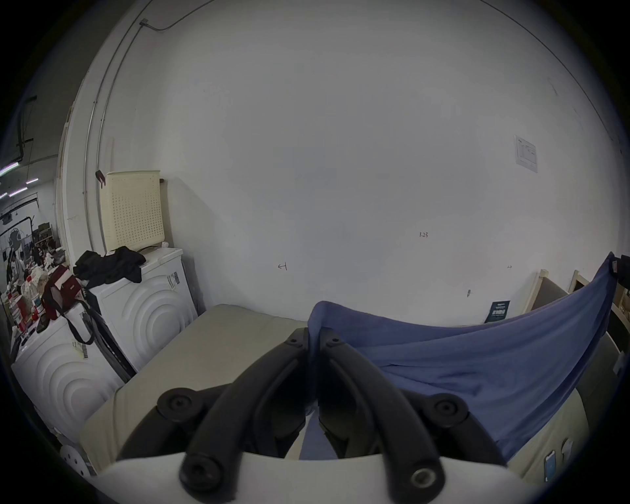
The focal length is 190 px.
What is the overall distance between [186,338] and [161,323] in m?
0.208

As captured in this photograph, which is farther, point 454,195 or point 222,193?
point 222,193

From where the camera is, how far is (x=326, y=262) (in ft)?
2.764

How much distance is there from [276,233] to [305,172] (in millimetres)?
310

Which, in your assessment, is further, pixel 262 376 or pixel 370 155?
pixel 370 155

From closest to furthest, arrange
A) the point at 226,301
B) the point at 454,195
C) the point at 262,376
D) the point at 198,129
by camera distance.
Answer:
the point at 262,376 → the point at 454,195 → the point at 198,129 → the point at 226,301

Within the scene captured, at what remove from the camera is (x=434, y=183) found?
64.1cm

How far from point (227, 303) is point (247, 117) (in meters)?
1.051

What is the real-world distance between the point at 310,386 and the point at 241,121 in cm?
101.1

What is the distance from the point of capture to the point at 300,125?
0.677 m

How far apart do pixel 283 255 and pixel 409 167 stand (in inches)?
26.90

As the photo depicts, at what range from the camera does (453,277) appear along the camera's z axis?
2.418 ft

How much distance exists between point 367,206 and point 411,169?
246 mm

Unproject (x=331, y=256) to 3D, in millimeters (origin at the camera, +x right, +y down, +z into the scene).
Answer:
(71, 18, 831)

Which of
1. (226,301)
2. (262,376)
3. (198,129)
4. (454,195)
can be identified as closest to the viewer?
(262,376)

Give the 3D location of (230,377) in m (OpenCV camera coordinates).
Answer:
(-0.306, 0.453, 0.530)

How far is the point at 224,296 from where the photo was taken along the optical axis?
3.417ft

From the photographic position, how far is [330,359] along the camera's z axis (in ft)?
0.260

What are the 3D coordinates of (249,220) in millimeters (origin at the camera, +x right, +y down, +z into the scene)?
(-319, -157, 857)

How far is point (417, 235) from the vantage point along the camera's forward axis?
0.724m

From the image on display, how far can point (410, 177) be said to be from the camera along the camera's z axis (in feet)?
2.162

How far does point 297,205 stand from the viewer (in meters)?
0.792

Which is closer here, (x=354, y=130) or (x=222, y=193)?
(x=354, y=130)
